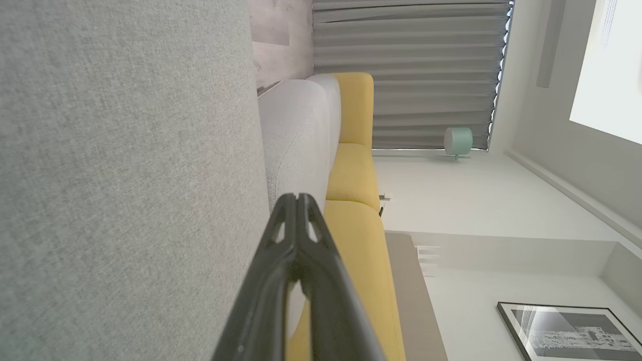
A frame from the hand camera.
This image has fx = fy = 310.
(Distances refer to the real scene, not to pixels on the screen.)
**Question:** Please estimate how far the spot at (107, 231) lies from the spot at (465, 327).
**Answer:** 76.0 in

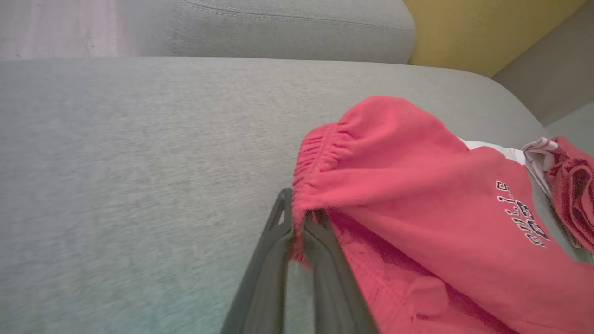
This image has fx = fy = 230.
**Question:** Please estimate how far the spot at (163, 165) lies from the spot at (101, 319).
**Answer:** 3.1 in

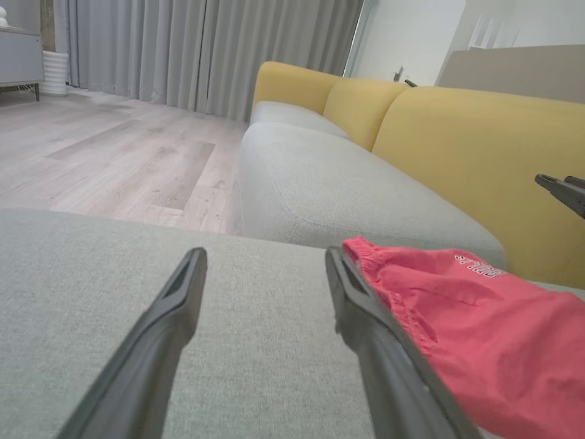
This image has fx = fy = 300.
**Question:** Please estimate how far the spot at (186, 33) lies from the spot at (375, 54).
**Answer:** 75.2 in

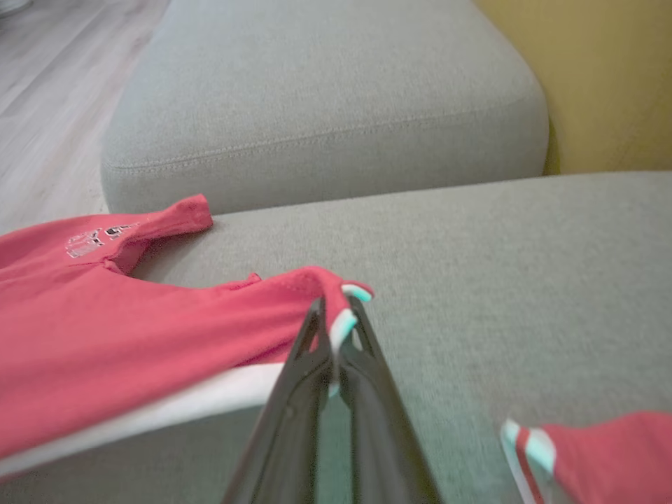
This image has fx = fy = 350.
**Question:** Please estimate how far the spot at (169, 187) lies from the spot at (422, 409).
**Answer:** 14.4 in

